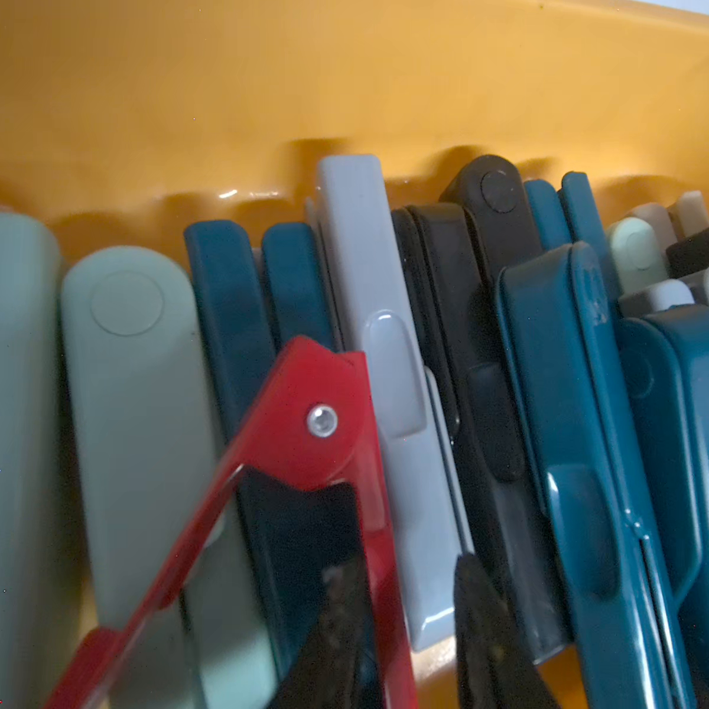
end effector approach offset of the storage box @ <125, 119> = 0.05 metres.
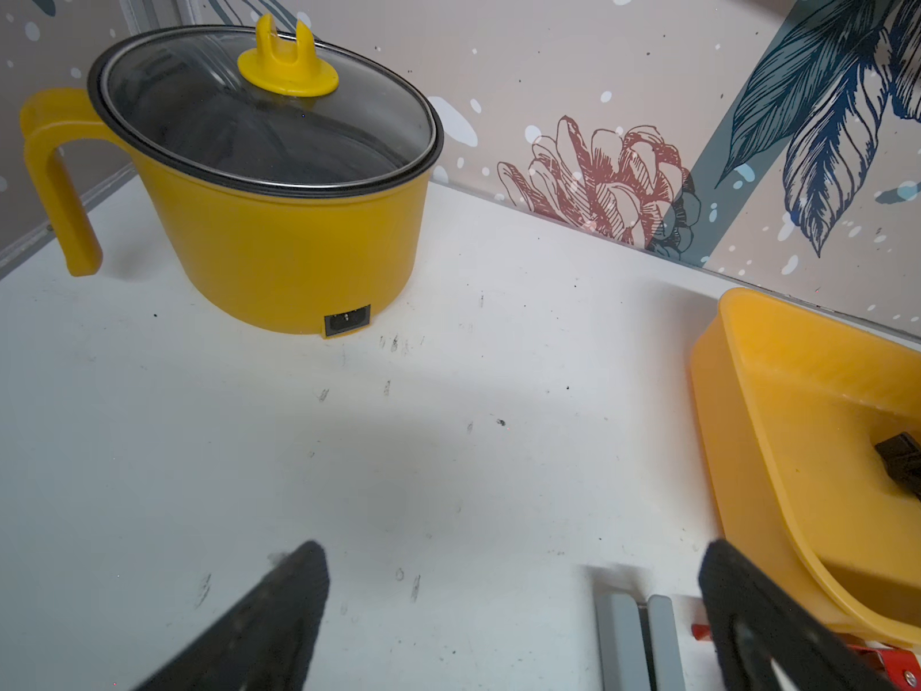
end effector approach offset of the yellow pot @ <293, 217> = 0.14 metres.
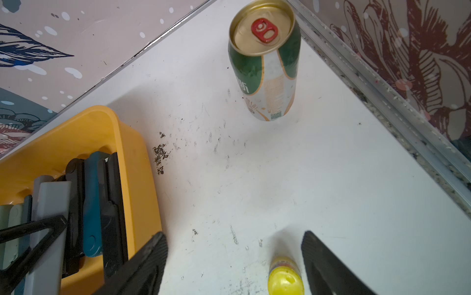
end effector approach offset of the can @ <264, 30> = 0.10 metres.
